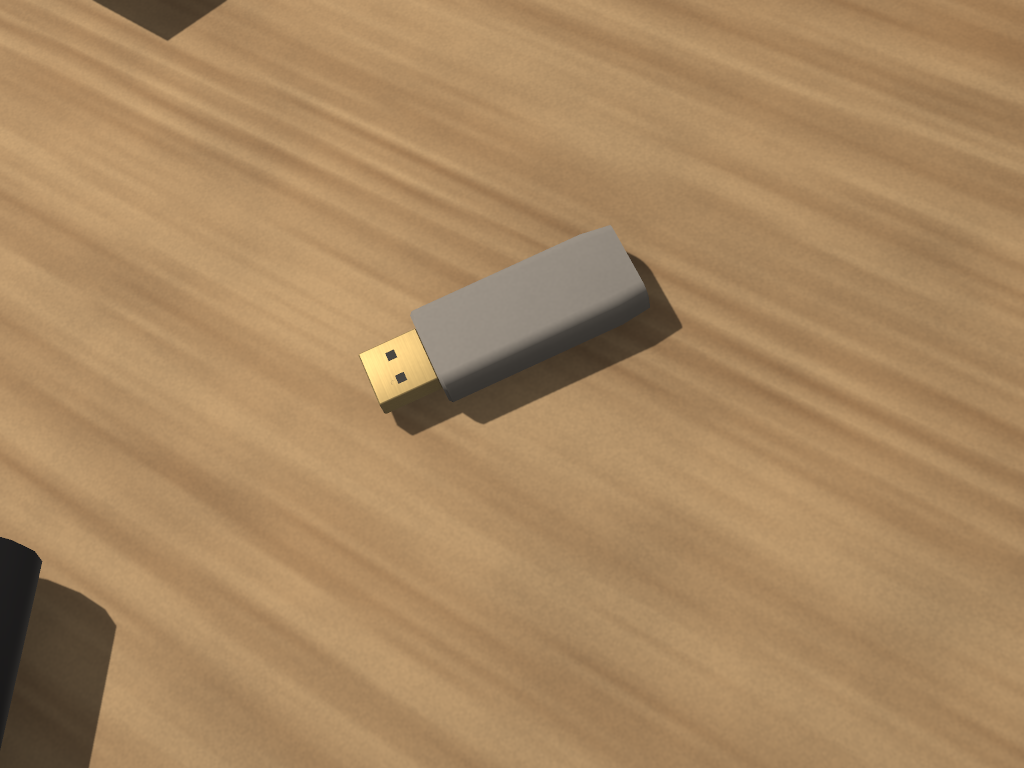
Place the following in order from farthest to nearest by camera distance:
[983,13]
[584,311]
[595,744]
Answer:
[983,13]
[584,311]
[595,744]

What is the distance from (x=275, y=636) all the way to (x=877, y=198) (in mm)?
140

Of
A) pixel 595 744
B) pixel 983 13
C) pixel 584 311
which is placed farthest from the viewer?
pixel 983 13

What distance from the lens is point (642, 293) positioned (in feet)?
0.836

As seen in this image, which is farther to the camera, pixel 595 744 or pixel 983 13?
pixel 983 13

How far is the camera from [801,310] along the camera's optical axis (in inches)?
10.11

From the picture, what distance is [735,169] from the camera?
272 mm

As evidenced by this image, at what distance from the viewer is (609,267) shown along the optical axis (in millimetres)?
257

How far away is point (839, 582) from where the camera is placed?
0.234 metres

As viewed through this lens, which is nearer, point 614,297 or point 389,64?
point 614,297

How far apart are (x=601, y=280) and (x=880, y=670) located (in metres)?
0.085

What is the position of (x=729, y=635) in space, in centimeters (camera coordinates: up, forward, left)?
(-4.3, 23.3, -3.7)

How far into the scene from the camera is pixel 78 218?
29.4 centimetres

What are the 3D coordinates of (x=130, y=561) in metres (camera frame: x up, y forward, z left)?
(-0.033, 0.257, 0.071)

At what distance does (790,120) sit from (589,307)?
2.38 inches

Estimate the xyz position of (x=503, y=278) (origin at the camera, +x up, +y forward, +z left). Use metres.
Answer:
(0.020, 0.259, 0.002)

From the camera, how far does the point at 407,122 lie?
11.44 inches

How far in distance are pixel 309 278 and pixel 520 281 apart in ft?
0.153

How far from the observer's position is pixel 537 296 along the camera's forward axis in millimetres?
257

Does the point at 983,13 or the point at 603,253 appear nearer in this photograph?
the point at 603,253

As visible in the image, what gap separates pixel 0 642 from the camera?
0.236m

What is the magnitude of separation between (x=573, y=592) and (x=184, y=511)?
0.249 ft

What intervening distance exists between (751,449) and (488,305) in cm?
5.5
